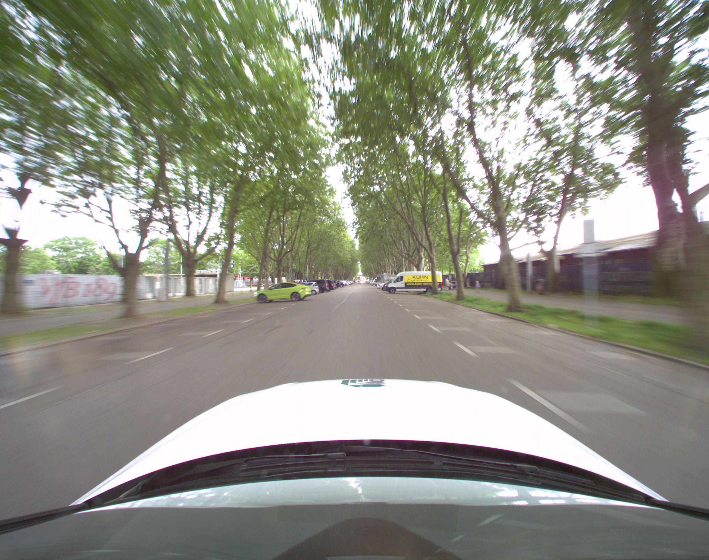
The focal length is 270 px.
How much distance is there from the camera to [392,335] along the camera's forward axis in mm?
7246

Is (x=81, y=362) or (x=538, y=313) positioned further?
(x=538, y=313)

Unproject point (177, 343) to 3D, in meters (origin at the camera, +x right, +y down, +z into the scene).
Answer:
(-4.97, 1.76, 7.23)

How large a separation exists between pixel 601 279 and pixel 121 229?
3532cm

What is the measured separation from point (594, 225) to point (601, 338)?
369 centimetres

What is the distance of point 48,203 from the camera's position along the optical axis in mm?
19006

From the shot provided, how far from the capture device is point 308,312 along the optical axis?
503 inches

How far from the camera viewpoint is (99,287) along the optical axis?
23.9m

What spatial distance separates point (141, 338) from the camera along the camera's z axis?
804cm

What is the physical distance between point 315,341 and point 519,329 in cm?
669

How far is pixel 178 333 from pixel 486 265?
4448cm

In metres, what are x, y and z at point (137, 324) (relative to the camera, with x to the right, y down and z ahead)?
(-9.44, 1.92, 11.26)

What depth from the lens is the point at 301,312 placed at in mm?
13172

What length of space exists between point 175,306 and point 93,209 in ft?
27.9

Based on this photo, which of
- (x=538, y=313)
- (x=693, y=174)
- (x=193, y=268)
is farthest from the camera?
(x=193, y=268)

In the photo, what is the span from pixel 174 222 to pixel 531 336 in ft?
108

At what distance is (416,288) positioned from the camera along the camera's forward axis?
31.0m

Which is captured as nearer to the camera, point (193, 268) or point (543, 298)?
point (543, 298)

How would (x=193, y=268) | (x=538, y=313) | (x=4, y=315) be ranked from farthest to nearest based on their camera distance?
(x=193, y=268), (x=4, y=315), (x=538, y=313)

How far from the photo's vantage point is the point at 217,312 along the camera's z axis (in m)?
15.2

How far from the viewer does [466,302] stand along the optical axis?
1803cm

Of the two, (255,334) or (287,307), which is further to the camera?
(287,307)

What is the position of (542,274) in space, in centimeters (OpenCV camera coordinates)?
(1575, -30, 2283)
